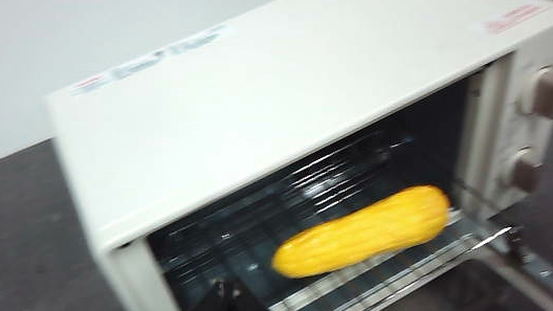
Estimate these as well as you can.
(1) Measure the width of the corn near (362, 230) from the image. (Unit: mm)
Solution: Best guess: 35mm.
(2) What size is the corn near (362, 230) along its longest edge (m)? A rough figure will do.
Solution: It comes to about 0.14m.
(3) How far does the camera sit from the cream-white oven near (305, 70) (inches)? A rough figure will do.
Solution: Close to 13in.
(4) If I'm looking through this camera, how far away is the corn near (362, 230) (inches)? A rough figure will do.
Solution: Roughly 13in from the viewpoint.
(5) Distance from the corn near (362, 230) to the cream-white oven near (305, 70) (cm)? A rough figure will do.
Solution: That's roughly 12cm.
